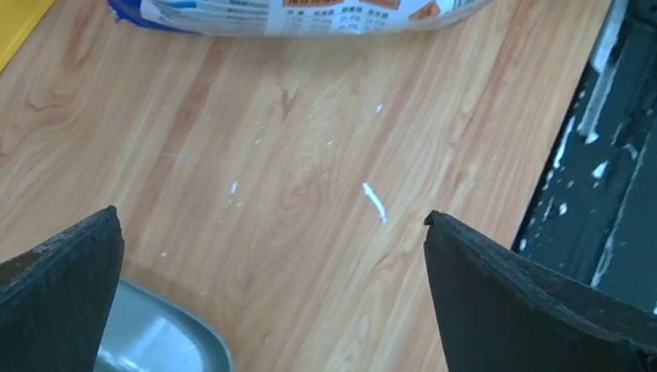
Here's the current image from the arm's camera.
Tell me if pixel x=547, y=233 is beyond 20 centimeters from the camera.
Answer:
yes
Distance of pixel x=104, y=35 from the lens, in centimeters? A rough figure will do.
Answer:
39 centimeters
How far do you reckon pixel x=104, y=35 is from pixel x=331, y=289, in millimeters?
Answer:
254 millimeters
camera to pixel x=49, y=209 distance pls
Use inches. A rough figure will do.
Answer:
15 inches
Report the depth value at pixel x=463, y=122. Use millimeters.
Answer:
439 millimeters
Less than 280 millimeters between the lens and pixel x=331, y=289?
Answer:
no
